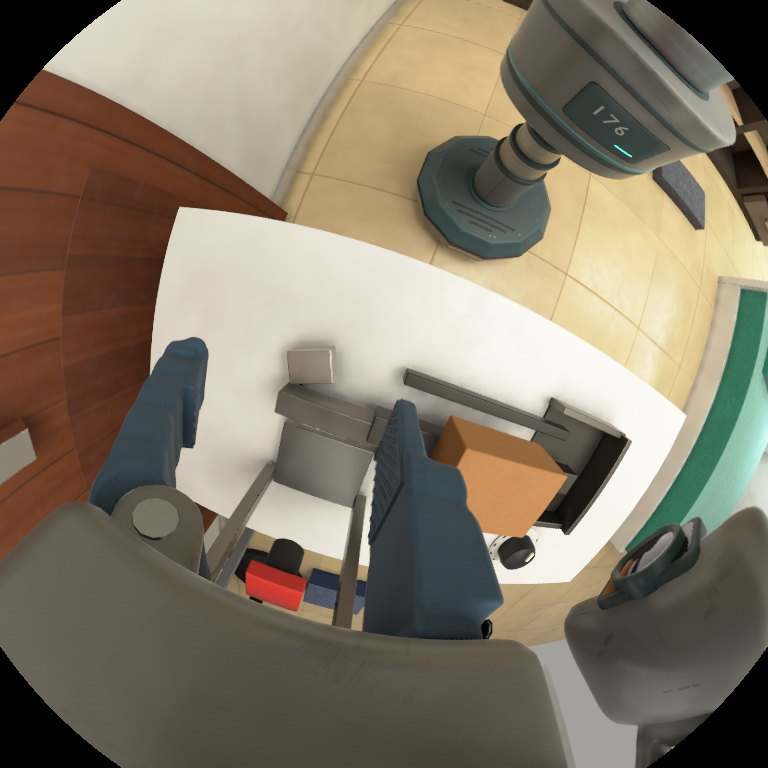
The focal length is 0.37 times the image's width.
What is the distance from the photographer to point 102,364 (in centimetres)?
37.2

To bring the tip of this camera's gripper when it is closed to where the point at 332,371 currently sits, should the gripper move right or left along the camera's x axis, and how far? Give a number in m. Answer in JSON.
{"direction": "left", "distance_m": 0.066}

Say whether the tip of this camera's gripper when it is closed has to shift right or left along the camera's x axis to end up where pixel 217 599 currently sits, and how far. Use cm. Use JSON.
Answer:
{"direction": "left", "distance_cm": 2.1}

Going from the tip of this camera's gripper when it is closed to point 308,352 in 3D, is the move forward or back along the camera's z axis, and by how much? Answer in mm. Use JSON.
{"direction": "forward", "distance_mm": 198}

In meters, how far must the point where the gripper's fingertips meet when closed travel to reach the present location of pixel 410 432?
0.040

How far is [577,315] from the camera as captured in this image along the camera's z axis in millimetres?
1074

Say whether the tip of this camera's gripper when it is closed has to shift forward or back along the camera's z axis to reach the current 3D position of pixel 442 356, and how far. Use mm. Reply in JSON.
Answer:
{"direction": "forward", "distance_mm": 224}

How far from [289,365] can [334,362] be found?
5.9cm

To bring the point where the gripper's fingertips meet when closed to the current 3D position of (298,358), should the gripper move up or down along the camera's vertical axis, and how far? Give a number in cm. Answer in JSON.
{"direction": "up", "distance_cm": 5.3}

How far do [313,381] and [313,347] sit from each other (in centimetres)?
4.5

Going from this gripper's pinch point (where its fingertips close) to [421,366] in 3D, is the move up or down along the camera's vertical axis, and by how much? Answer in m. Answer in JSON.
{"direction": "up", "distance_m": 0.044}

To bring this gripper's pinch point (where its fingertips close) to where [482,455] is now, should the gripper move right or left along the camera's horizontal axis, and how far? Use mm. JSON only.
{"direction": "right", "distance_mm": 92}

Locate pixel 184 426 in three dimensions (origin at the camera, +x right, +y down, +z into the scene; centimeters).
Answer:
(-7.4, 1.6, 8.4)

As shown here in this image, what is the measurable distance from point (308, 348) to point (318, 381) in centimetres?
4.5

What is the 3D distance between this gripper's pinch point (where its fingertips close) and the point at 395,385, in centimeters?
23.9

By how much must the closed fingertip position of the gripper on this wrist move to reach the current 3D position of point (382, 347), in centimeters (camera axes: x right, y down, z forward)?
(-0.3, -6.9, 22.3)

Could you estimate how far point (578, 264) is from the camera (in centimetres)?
100.1

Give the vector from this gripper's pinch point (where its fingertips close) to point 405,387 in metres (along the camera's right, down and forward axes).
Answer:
(0.028, -0.016, 0.238)

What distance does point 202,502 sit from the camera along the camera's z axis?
46.9 centimetres

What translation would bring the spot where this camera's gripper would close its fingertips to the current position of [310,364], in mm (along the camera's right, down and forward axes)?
(-94, -45, 203)
